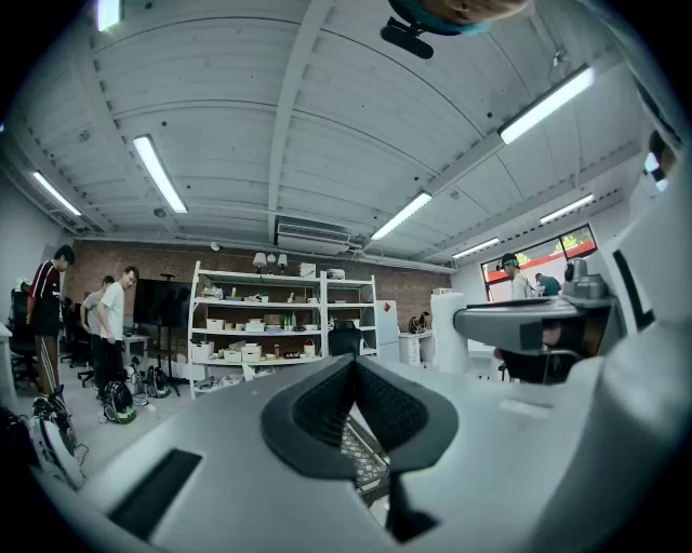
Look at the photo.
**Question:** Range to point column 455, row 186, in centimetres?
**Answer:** 191.9 cm

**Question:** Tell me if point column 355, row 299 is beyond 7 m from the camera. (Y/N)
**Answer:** N

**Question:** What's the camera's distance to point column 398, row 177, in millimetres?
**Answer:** 1859 mm

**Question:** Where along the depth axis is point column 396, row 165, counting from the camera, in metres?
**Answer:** 1.677 m

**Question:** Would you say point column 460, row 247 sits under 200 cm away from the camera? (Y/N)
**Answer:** N

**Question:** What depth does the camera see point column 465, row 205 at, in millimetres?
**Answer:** 2312 mm

